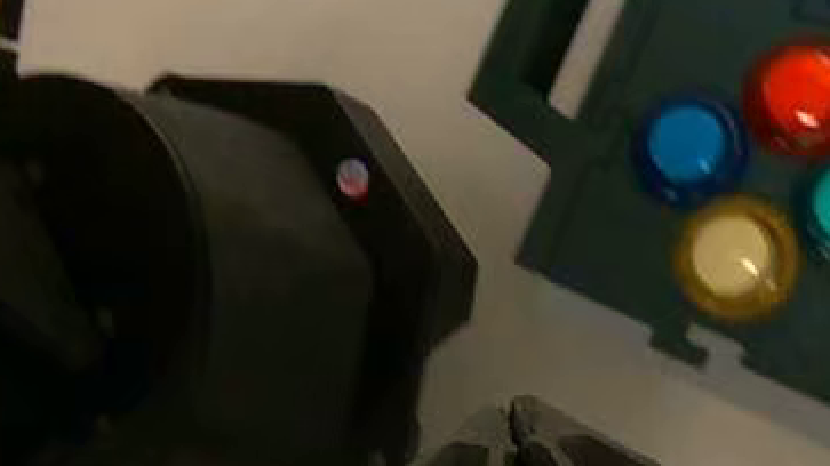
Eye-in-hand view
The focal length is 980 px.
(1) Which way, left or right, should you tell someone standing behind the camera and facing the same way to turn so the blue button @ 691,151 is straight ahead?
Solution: right
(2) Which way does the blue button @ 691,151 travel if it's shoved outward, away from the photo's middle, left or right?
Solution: right
